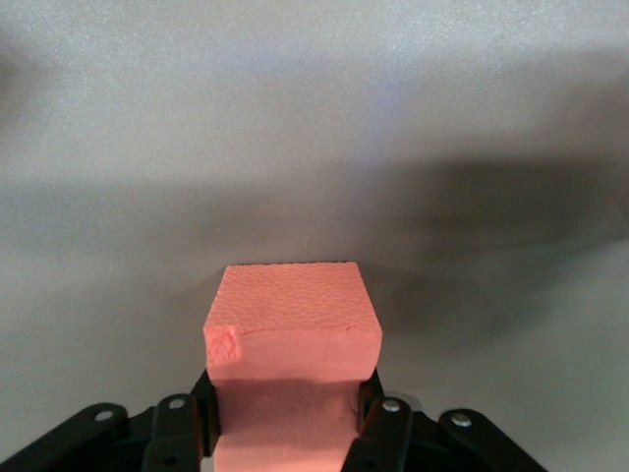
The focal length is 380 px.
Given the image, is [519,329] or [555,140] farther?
[519,329]

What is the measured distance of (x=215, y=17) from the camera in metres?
0.141

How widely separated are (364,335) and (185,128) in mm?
106

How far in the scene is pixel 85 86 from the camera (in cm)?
14.5

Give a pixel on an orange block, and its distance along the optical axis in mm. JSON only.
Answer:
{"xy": [290, 328], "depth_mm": 119}

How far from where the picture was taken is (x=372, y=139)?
0.160 meters

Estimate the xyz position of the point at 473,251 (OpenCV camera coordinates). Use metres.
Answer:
(0.074, 0.005, 0.180)

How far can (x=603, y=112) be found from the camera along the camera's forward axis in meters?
0.165

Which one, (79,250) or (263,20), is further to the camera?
(79,250)

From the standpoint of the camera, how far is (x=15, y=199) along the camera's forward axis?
0.512 feet

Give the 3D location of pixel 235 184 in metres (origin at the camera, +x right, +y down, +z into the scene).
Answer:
(-0.035, -0.024, 0.162)

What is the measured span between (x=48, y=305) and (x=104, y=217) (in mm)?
51

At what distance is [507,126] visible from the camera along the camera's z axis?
0.535 ft

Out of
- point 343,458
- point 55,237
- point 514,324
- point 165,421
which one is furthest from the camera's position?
point 514,324

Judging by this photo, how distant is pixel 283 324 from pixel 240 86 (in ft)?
0.307

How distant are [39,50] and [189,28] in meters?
0.055

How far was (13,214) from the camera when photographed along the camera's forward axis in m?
0.158

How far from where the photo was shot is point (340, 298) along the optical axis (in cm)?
13.9
